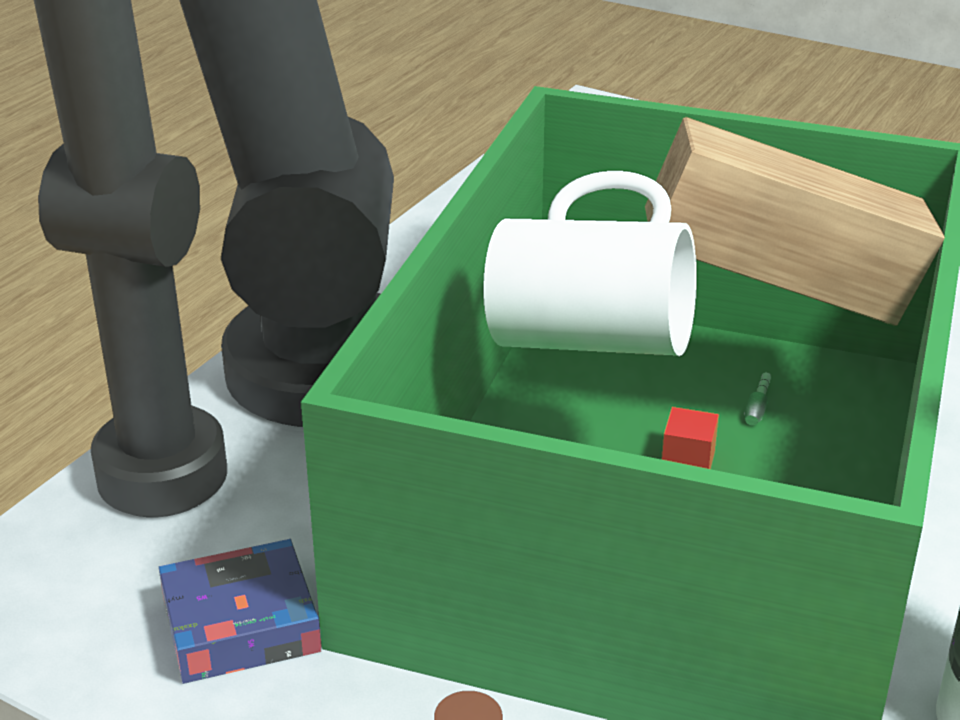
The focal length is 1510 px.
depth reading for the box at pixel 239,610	83.1 cm
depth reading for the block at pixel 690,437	95.0 cm
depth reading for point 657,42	327.9 cm
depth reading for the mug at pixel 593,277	83.1 cm
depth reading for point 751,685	75.4 cm
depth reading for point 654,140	104.3 cm
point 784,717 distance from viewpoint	75.8 cm
